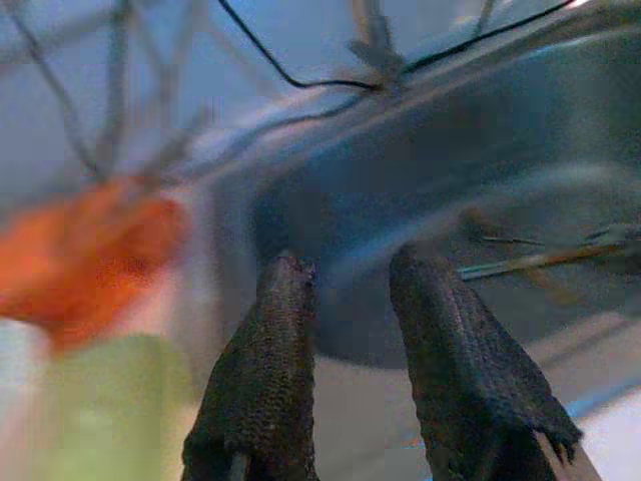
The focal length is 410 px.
<question>Determine the distance from point (87, 154) to point (10, 255). (Unit: centimetres) Format: JSON</question>
<answer>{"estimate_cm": 15.5}</answer>
<question>Please compute the straight-line distance between point (166, 285) and point (211, 389). (Unit: centimetres) Format: JSON</question>
<answer>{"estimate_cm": 26.5}</answer>
<question>What's the camera depth reading for point (190, 208)? (Unit: centimetres) Format: JSON</question>
<answer>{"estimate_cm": 40.7}</answer>
<question>How far into the scene is point (166, 285), counting from the camera? (Unit: centimetres) Format: JSON</question>
<answer>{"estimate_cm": 30.9}</answer>
<question>Depth difference? point (87, 154) vs. point (211, 389). (Unit: centimetres) Format: JSON</question>
<answer>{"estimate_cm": 38.5}</answer>
<question>Which is at a greater distance from the camera, point (468, 177) or point (10, 255)? Format: JSON</question>
<answer>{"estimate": "point (468, 177)"}</answer>
<question>Give me the depth of point (151, 79). (Unit: centimetres) Format: JSON</question>
<answer>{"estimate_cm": 43.6}</answer>
<question>distance point (151, 79) and point (190, 208)
(Unit: centimetres) Format: JSON</question>
<answer>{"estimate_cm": 15.6}</answer>
